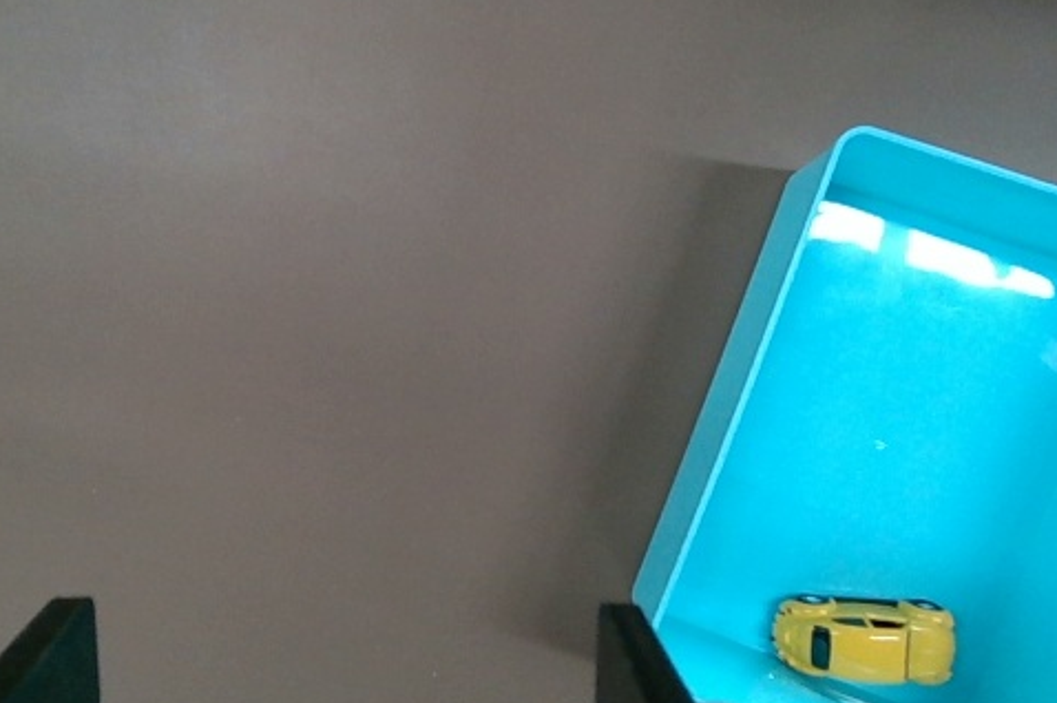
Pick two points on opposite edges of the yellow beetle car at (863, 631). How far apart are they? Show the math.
Real span ≈ 4.8 cm
Opposite edges: (861, 682), (865, 600)
Span in pixels = sqrt((865 - 861)^2 + (682 - 600)^2) = 82 px
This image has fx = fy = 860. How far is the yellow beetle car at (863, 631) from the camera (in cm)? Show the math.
Depth = focal length * real span / span in pixels = 860 * 4.8 / 82 = 50.3 cm
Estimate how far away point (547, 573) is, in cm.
57.0
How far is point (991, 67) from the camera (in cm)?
52.9
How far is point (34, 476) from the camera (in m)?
0.61
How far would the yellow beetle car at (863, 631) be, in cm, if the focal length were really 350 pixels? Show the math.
Depth = focal length * real span / span in pixels = 350 * 4.8 / 82 = 20.5 cm
